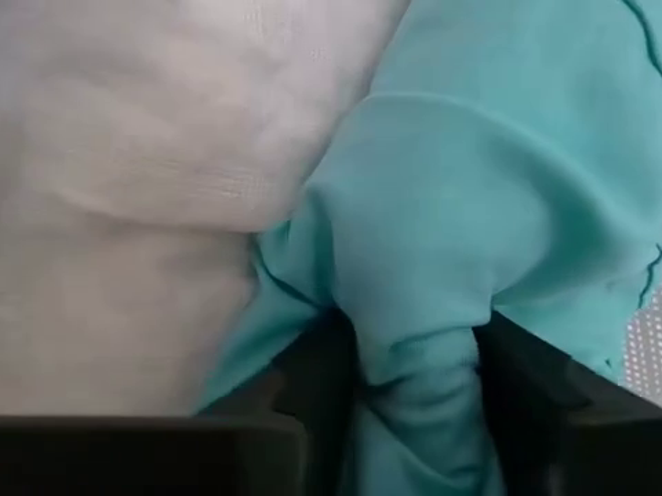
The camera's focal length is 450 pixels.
left-right and up-down from the gripper's centerline to the teal garment seen at column 519, row 167 ... 19 millimetres right and 41 millimetres up
Up/down to aim the jaws at the white clothes seen at column 119, row 179 (camera frame) ... up
end effector lateral offset to the white clothes seen at column 119, row 179 ... 54 millimetres left
